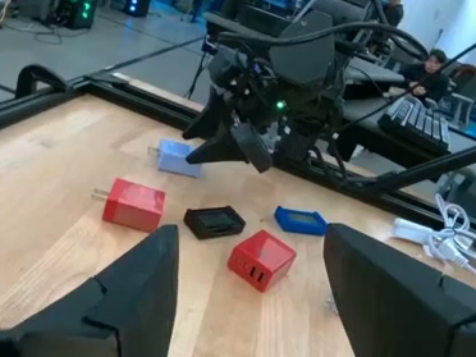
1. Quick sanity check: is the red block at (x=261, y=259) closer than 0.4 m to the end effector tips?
yes
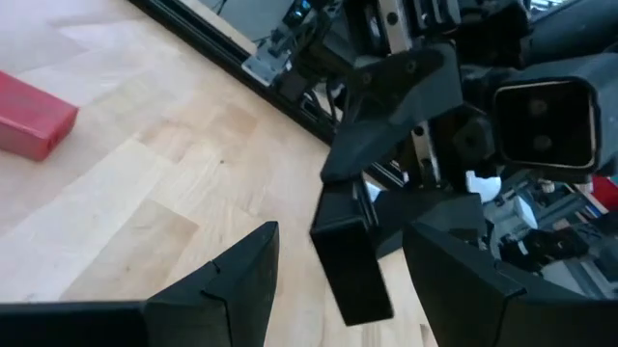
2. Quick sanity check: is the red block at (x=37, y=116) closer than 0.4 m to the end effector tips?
yes
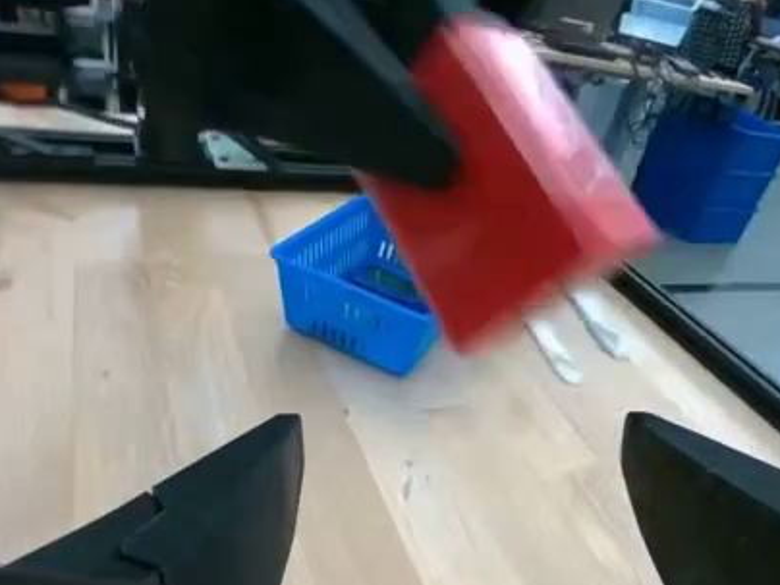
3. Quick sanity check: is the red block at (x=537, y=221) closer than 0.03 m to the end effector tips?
no
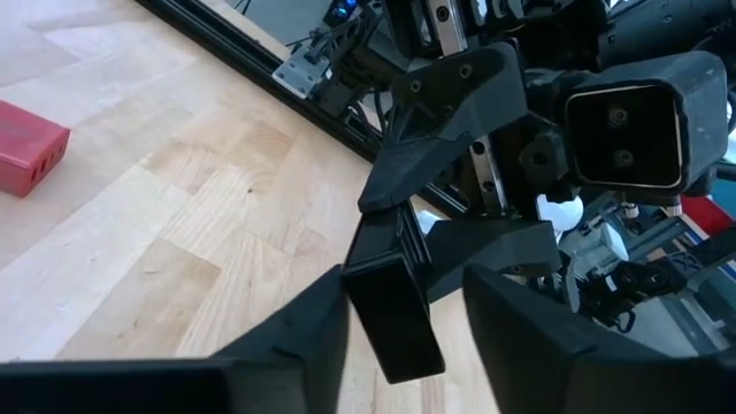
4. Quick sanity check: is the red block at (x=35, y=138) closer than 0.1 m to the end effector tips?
no
